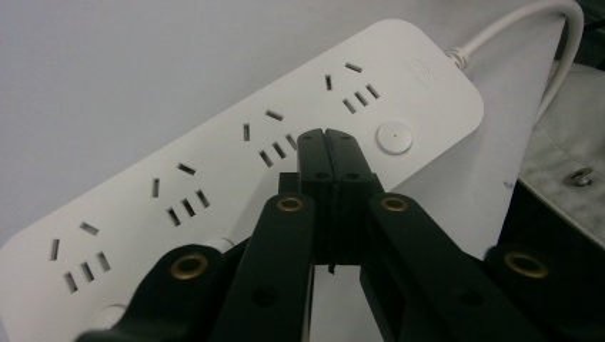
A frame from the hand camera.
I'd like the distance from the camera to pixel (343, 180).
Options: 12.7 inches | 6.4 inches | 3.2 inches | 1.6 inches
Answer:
3.2 inches
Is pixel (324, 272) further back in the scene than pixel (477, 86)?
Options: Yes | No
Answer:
No
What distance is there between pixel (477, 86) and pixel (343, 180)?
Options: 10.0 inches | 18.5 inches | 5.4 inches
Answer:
5.4 inches
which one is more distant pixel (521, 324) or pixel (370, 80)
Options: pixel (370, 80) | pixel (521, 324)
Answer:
pixel (370, 80)
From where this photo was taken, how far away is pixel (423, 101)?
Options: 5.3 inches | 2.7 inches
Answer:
5.3 inches
